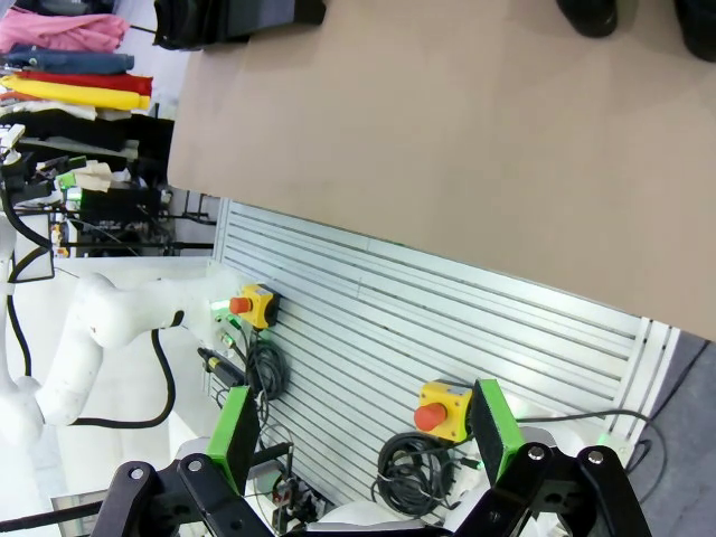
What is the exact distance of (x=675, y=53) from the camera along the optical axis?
11.11 inches

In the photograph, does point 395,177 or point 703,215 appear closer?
point 703,215

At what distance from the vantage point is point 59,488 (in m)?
1.278

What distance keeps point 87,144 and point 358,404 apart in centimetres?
175.9

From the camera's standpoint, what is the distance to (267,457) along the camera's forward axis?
674 millimetres

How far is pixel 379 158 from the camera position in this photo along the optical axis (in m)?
0.540

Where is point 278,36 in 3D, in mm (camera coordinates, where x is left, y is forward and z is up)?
(152, 670, 458)

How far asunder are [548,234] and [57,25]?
2.299 m

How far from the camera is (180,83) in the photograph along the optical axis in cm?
275.9

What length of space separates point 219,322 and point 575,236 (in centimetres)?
80.4

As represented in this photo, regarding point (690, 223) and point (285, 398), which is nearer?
point (690, 223)

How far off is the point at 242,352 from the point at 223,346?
78mm

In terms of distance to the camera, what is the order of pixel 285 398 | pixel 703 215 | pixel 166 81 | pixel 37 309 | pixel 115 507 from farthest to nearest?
pixel 166 81 > pixel 37 309 > pixel 285 398 > pixel 703 215 > pixel 115 507

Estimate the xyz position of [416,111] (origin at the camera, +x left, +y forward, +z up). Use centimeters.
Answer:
(-7.6, 49.6, 21.6)

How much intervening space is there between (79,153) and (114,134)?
0.666ft

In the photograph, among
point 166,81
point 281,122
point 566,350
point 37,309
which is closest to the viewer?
point 566,350

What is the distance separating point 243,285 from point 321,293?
10.53 inches

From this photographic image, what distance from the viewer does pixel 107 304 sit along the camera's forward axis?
694 millimetres

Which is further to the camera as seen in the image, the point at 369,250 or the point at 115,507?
the point at 369,250

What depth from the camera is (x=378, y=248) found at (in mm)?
719

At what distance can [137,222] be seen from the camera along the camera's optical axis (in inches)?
111.04

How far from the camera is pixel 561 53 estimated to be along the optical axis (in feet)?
1.209

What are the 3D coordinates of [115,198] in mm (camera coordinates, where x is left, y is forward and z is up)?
(1783, 2597, 582)
